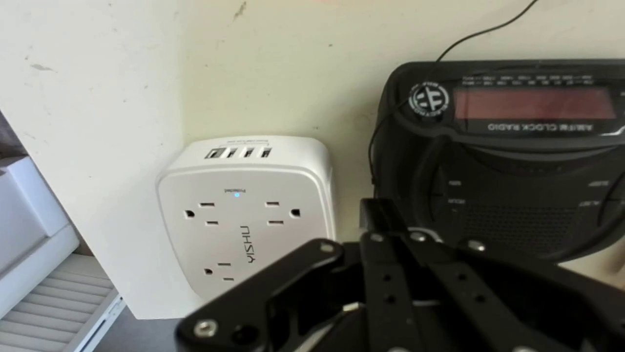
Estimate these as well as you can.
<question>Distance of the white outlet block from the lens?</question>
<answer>Around 7.8 inches.</answer>
